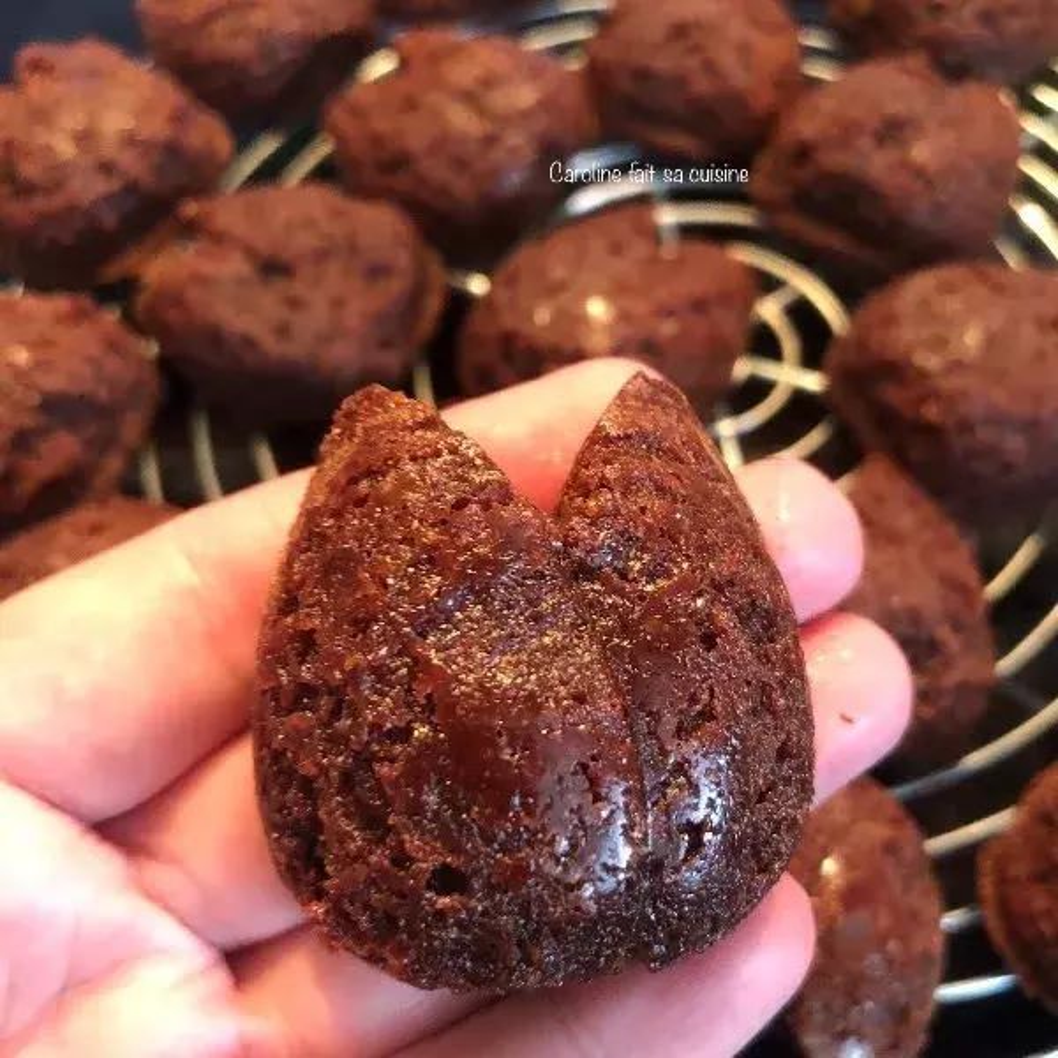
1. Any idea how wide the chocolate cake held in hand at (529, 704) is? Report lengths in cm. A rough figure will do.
5cm
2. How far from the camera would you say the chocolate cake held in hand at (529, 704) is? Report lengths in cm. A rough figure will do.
16cm
